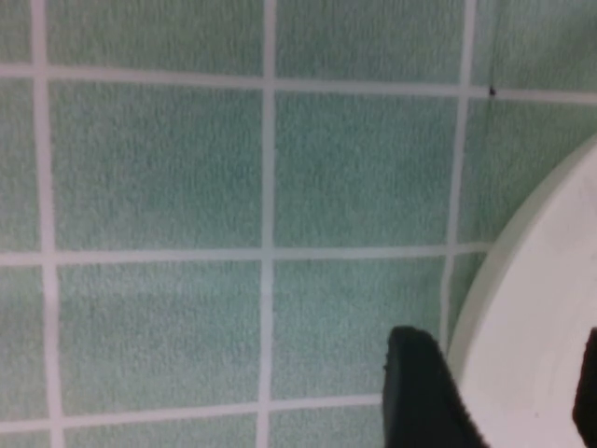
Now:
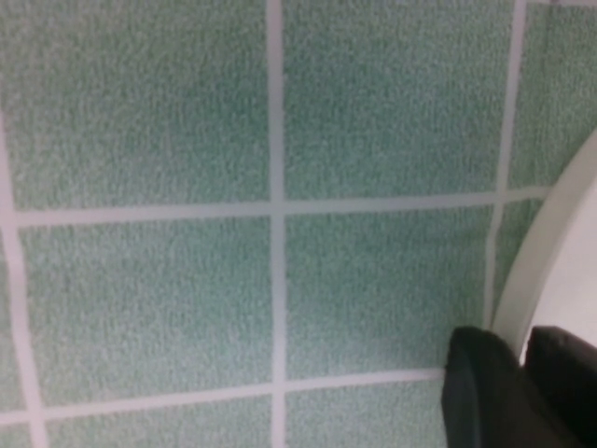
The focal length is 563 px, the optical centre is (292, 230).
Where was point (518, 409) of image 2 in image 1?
on the gripper
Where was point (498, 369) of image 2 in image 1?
on the gripper
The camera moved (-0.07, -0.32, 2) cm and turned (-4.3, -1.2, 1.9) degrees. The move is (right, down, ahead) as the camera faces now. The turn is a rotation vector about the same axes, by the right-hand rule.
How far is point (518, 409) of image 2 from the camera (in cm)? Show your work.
Same point in image 1: it moves with the camera, so can't triangulate
Depth by eye ~ 8.1 cm
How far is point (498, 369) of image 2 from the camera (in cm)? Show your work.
Same point in image 1: it moves with the camera, so can't triangulate
Depth by eye ~ 9.3 cm
